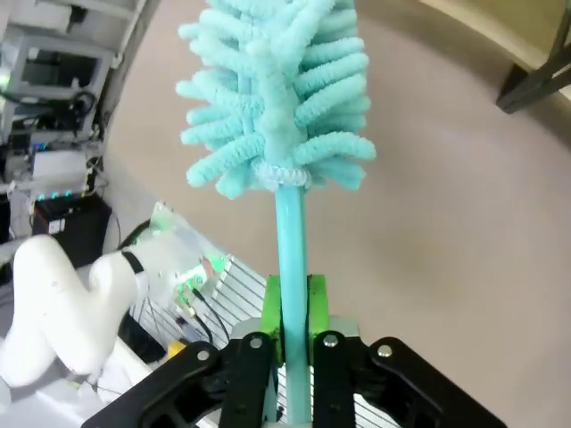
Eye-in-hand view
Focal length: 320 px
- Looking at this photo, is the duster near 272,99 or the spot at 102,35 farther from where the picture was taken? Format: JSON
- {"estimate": "spot at 102,35"}
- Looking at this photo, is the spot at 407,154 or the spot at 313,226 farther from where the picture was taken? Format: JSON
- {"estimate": "spot at 313,226"}
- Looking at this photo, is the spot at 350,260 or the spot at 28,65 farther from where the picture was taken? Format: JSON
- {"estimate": "spot at 28,65"}
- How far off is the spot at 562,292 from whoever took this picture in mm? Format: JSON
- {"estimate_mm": 323}
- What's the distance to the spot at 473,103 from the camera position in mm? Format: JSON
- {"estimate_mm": 340}
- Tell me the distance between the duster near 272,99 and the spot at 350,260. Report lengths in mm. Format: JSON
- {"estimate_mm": 380}
